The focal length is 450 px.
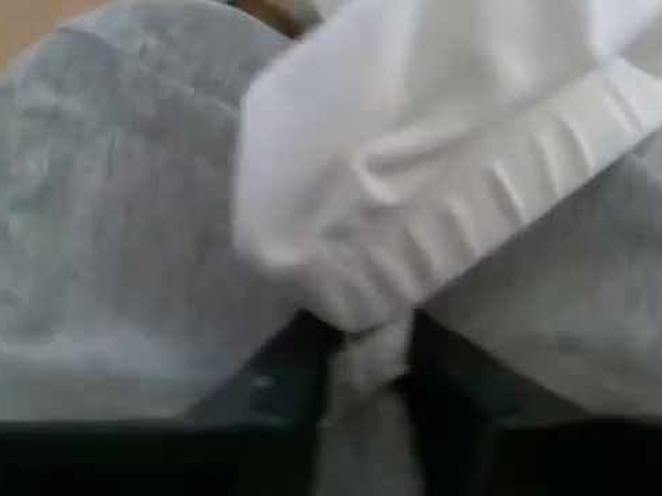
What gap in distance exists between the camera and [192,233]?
0.109 metres

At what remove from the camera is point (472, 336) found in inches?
3.92

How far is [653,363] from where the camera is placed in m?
0.101

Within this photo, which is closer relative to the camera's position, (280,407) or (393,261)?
(280,407)

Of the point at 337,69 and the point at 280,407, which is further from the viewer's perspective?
the point at 337,69

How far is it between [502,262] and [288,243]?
0.164 ft

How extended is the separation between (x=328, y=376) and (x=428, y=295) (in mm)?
27

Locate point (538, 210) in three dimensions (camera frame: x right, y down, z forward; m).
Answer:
(0.044, -0.008, 0.096)

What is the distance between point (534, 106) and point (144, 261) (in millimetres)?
97

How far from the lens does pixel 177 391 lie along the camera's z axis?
0.323 ft

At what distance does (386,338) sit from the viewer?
9.4 cm

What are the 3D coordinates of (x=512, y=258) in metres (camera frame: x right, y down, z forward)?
(0.042, 0.002, 0.105)

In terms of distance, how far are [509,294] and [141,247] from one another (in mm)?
88

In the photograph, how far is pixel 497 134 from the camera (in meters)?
0.098

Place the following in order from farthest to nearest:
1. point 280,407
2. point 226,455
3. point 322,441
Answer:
1. point 322,441
2. point 280,407
3. point 226,455

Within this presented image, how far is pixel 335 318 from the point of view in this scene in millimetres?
93

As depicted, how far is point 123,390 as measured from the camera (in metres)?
0.098

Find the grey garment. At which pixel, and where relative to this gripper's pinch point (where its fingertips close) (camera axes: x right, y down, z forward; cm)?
(366,343), offset (-0.1, 0.1, -1.6)
